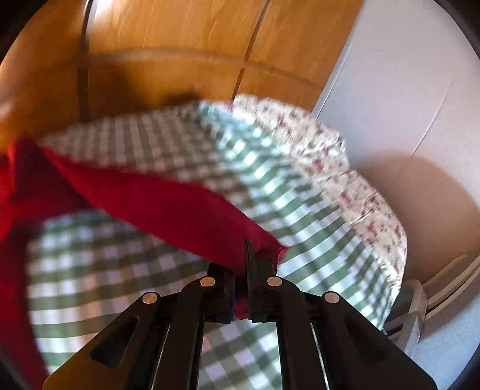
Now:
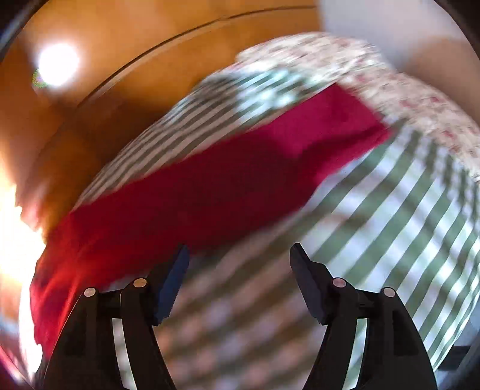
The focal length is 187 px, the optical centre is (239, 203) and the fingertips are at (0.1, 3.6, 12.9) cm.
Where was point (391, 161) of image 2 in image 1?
[309, 234]
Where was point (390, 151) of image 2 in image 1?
[310, 227]
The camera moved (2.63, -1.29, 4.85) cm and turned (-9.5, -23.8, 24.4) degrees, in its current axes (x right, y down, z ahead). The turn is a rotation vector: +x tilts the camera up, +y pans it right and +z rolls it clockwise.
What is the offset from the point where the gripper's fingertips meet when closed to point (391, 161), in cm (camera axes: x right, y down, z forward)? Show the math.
In image 1: (309, 234)
Lens distortion: too large to triangulate
Depth ~ 14.5 cm
Right of the camera ~ 16.1 cm
Down from the camera ~ -4.4 cm
From the fingertips = (right, down, depth) - fingertips = (16.1, -4.4, 14.5) - (0.1, 3.6, 12.9) = (16.0, -8.0, 1.6) cm
If I closed now, would that point be between the fingertips? no
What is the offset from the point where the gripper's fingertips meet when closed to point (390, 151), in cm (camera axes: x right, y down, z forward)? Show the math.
In image 1: (310, 227)
Lens distortion: too large to triangulate
Depth ~ 15.1 cm
Right of the camera ~ 16.6 cm
Down from the camera ~ -5.7 cm
From the fingertips = (right, down, depth) - fingertips = (16.6, -5.7, 15.1) - (0.1, 3.6, 12.9) = (16.5, -9.3, 2.2) cm
If I closed now, would that point be between the fingertips? no
